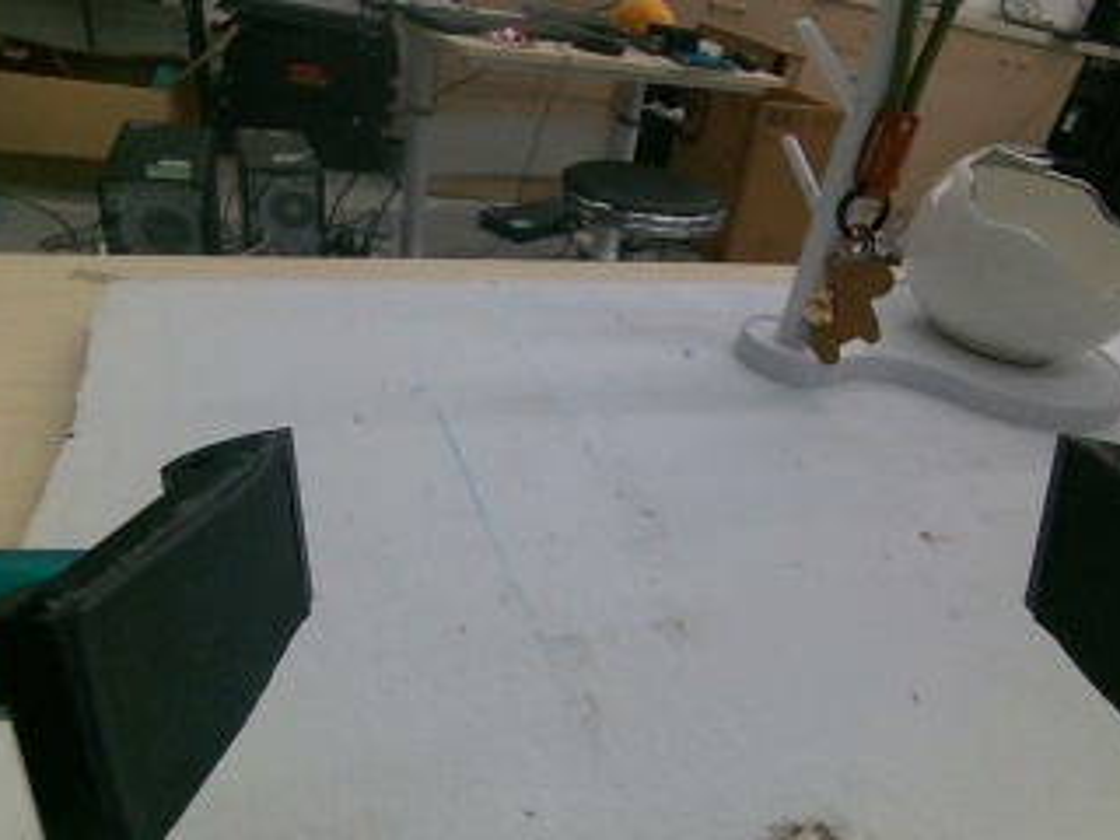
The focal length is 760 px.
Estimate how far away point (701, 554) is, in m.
0.283
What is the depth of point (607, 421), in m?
0.357
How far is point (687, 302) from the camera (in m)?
0.516
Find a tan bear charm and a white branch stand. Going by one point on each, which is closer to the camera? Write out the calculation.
Tan bear charm: at (855, 278), depth ≈ 38.0 cm
White branch stand: at (1069, 393), depth ≈ 43.4 cm
Depths: 38.0 < 43.4
Closer to the camera: tan bear charm
